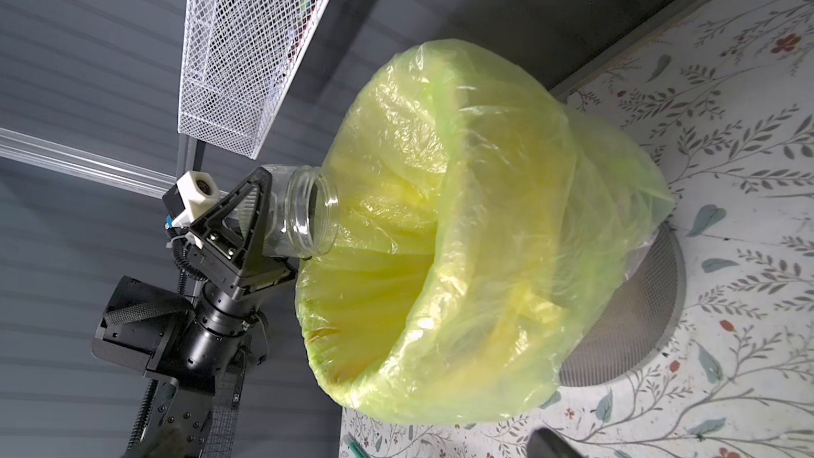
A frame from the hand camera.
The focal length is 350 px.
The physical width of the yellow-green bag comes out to 28cm.
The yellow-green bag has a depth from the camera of 18cm.
